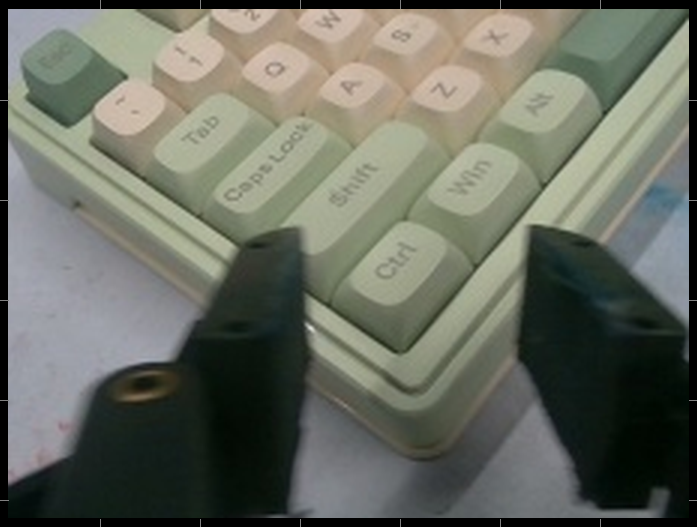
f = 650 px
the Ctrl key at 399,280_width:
2.2 centimetres
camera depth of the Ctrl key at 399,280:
11.8 centimetres
